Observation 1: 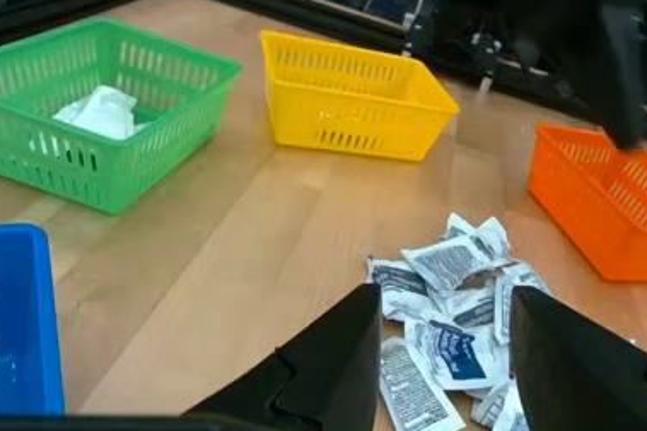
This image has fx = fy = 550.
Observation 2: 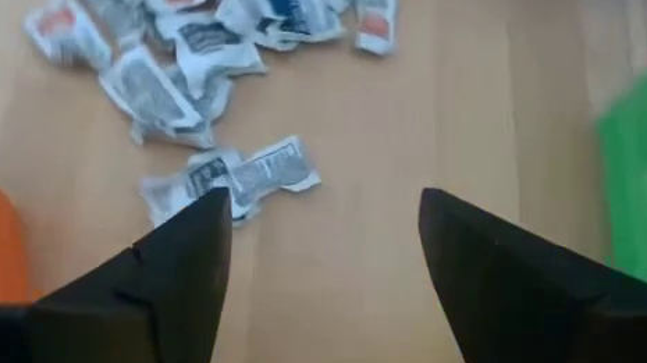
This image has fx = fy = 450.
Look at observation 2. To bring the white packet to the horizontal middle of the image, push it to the right.
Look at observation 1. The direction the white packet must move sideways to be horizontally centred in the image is left.
